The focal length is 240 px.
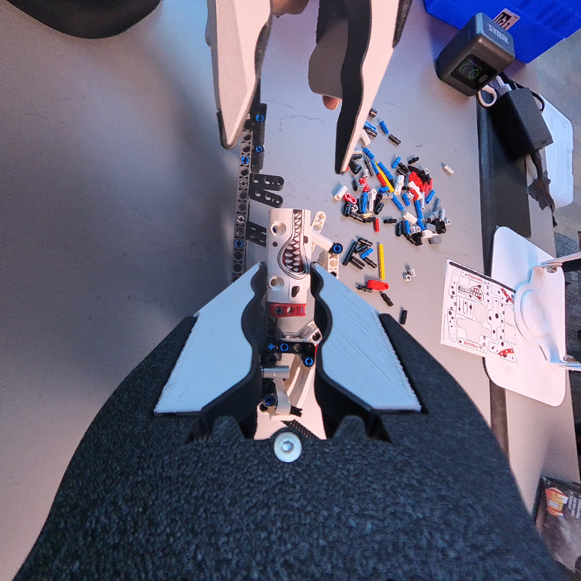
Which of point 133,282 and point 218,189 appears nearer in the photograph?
point 133,282

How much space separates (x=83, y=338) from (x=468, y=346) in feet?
1.249

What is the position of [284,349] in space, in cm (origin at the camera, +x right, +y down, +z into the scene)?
(-0.3, 3.6, 14.8)

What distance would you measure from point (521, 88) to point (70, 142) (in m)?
0.609

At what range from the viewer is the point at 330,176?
265 mm

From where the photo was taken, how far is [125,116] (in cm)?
20.0

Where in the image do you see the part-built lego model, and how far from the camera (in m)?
(289,251), 0.144 m

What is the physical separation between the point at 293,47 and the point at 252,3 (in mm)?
243

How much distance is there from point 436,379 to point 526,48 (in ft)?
2.294

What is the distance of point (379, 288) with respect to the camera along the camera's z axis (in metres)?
0.256

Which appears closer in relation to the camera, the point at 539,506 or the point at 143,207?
the point at 143,207

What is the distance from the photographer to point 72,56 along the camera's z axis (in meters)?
0.193

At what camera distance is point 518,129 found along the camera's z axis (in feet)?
1.247

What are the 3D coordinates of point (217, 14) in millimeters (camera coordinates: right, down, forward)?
(-28, -106, 94)

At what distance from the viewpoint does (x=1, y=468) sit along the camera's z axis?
14.5cm

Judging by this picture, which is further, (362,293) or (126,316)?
(362,293)

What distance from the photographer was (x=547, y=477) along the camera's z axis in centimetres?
30.6

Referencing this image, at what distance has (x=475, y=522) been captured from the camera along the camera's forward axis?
4.2 cm
